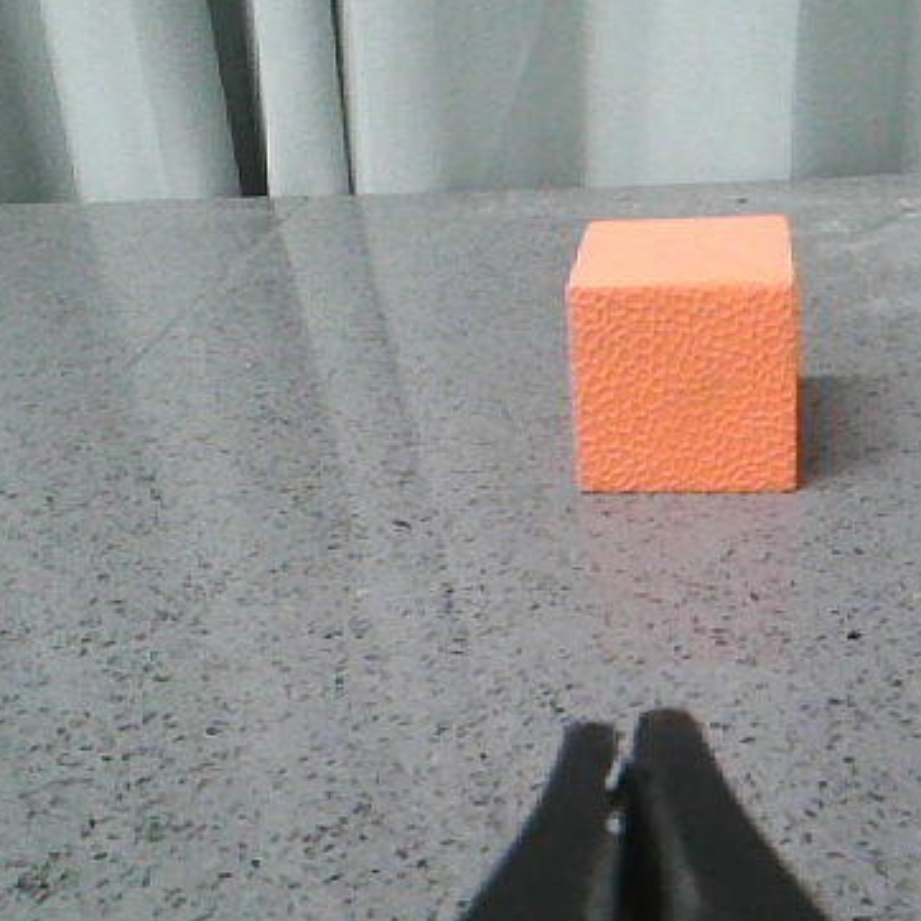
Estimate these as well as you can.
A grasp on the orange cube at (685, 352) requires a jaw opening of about 2.3 in.
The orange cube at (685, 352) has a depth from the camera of 12.8 in.
